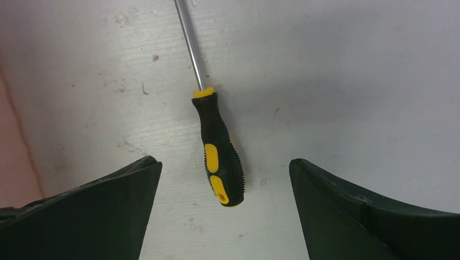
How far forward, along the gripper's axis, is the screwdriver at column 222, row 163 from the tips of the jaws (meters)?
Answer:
0.015
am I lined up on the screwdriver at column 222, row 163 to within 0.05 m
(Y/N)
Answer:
Y
